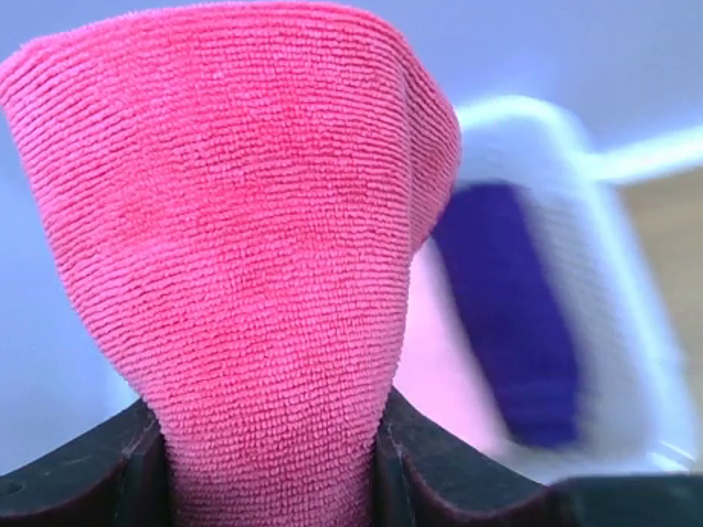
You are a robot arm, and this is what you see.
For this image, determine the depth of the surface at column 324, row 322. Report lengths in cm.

8.7 cm

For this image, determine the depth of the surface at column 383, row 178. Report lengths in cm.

9.4 cm

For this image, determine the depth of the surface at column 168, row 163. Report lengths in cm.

8.2 cm

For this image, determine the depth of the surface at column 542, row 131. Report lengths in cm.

41.4 cm

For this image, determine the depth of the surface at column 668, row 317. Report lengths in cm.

45.2 cm

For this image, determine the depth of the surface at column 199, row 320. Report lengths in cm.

8.3 cm

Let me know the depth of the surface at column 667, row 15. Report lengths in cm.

37.3 cm

